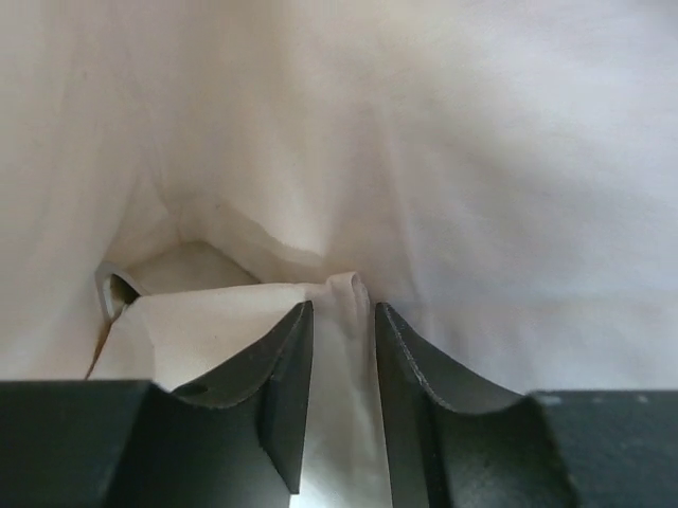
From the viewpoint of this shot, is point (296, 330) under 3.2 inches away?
nope
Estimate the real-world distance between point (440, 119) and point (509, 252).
That's roughly 1.5 inches.
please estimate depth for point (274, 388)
About 3.1 inches.
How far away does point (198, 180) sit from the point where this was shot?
Estimated at 7.1 inches.
